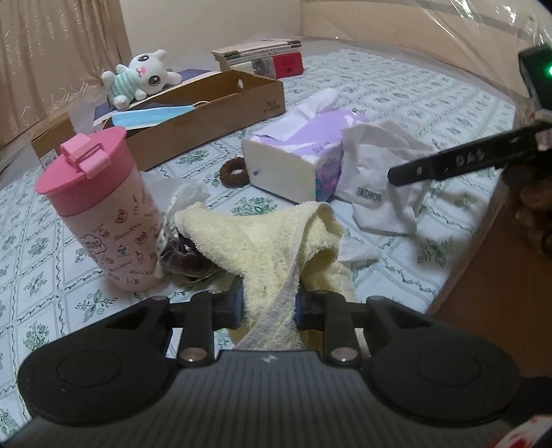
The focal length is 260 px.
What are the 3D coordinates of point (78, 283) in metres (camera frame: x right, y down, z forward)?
(-0.216, 0.074, 0.227)

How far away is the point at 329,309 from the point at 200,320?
0.148ft

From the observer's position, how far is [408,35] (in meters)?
0.974

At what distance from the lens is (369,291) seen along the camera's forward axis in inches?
7.75

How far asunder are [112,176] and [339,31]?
5.767 ft

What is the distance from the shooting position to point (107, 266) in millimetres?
193

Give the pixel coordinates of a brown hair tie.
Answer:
(236, 172)

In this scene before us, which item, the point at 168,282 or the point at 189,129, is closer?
the point at 168,282

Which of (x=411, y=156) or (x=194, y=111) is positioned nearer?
(x=411, y=156)

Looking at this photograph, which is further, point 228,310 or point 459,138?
point 459,138

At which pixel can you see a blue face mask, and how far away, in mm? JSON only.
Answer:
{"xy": [151, 115], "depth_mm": 417}

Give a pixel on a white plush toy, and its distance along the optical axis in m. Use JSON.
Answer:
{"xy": [141, 75], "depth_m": 0.486}

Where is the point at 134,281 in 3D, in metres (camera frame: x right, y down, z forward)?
(-0.125, 0.059, 0.211)

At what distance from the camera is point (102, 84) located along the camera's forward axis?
150.4 centimetres

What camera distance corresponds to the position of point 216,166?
0.357 m

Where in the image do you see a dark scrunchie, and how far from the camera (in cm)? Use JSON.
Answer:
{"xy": [179, 256], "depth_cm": 20.3}

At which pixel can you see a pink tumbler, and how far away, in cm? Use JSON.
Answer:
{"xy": [99, 213], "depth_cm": 16.1}

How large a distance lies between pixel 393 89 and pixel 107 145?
25.84 inches

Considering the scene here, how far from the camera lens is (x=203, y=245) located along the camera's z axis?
17.0 cm

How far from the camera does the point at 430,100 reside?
0.493 m

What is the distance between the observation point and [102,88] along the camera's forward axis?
54.37 inches

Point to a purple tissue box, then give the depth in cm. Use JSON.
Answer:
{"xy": [296, 161], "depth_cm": 23.5}

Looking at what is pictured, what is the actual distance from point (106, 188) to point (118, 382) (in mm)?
152
